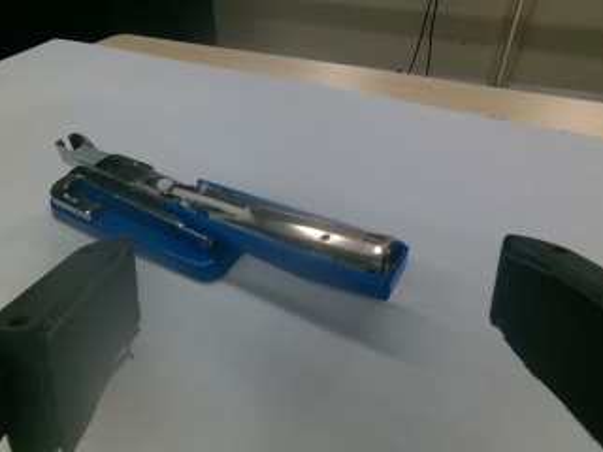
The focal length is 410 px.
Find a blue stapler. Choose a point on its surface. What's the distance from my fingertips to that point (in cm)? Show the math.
Where the fingertips would meet: pixel (308, 249), depth ≈ 11.2 cm
Blue stapler: pixel (200, 223), depth ≈ 19.7 cm
Ahead = object depth - fingertip depth = 19.7 - 11.2 = 8.5 cm
Right of the fingertips ≈ -4.5 cm
Down from the fingertips ≈ -0.8 cm
Total distance = √(ahead² + right² + down²) = √(8.5² + (-4.5)² + (-0.8)²) = 9.7 cm
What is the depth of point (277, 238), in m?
0.17
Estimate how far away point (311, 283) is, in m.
0.20
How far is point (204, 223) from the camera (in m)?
0.20
